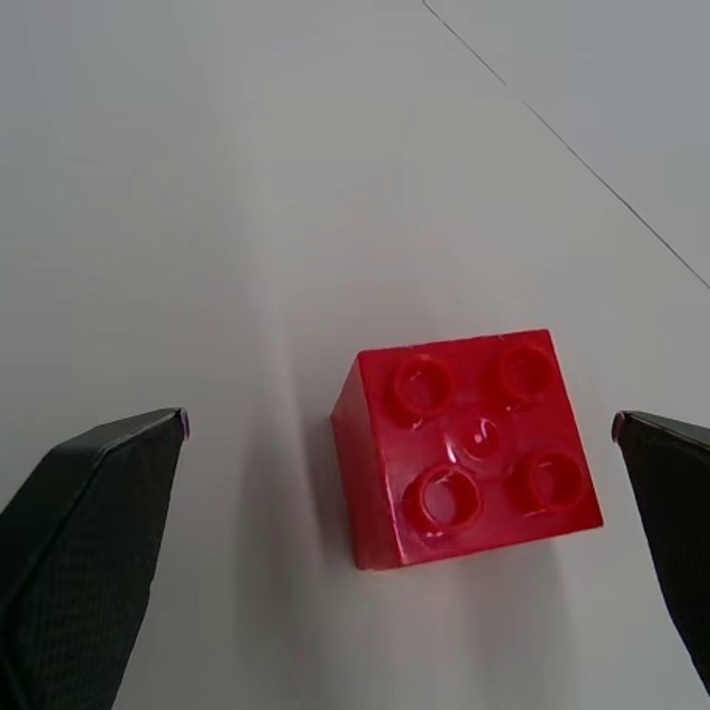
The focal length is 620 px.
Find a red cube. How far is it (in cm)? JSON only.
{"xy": [457, 440], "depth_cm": 9.7}
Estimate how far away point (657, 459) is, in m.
0.087
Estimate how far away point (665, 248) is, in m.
0.166
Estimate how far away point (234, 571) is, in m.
0.112
